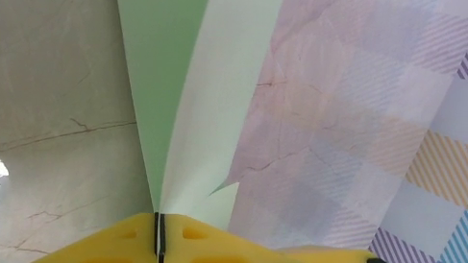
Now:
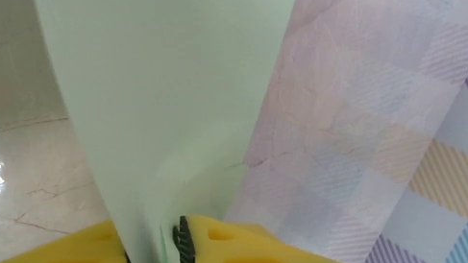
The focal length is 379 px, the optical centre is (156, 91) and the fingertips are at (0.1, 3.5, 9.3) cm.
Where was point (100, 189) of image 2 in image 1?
[107, 208]
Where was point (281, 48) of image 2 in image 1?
[276, 47]
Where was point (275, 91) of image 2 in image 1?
[281, 91]
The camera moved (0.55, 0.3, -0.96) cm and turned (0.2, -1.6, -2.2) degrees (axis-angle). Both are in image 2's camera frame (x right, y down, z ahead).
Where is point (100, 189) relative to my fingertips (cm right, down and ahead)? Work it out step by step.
Same point in image 1: (107, 208)
Lens distortion: small
Corrected for the turn = (107, 208) rotated by (-0.2, 1.6, 2.2) degrees = (113, 207)
Disparity in y = 207 − 189 = 18 px
Pixels from centre = 207 − 91 = 116 px
Depth = (focal length × move down − pixels from centre × move ahead) ÷ disparity = (379 × 0.3 − 116 × (-0.96)) ÷ 18 = (113.7 − (-111.36)) ÷ 18 = 225.06 ÷ 18 = 12.5 cm
Right of the camera = (x − centre x) × depth ÷ focal length = (100 − 156) × 12.5 ÷ 379 = -1.8 cm
Down from the camera = (y − centre y) × depth ÷ focal length = (189 − 91) × 12.5 ÷ 379 = 3.2 cm
From the fingertips = (right, down, depth) − fingertips = (-1.8, 3.2, 12.5) − (0.1, 3.5, 9.3) = (-1.9, -0.3, 3.2) cm
If I closed now, would that point be between the fingertips? no
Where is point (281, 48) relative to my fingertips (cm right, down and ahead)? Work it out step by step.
Same point in image 1: (276, 47)
Lens distortion: small
Corrected for the turn = (276, 47) rotated by (-0.2, 1.6, 2.2) degrees = (289, 53)
Disparity in x = 289 − 281 = 8 px, too small to triangulate
Estimated depth ≈ 17.9 cm
Right of the camera = (x − centre x) × depth ÷ focal length = (281 − 156) × 17.9 ÷ 379 = 5.9 cm
Down from the camera = (y − centre y) × depth ÷ focal length = (48 − 91) × 17.9 ÷ 379 = -2.0 cm
From the fingertips = (right, down, depth) − fingertips = (5.9, -2.0, 17.9) − (0.1, 3.5, 9.3) = (5.8, -5.5, 8.6) cm
If I closed now, would that point be between the fingertips? no
